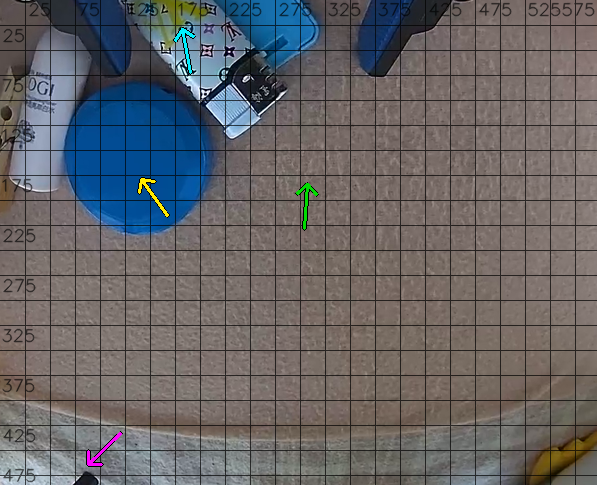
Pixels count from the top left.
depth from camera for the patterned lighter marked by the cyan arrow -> 97 mm
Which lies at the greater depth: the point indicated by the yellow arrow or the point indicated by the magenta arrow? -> The point indicated by the magenta arrow
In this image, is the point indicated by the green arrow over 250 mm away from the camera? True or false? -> False
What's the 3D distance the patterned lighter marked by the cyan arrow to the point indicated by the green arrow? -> 62 mm
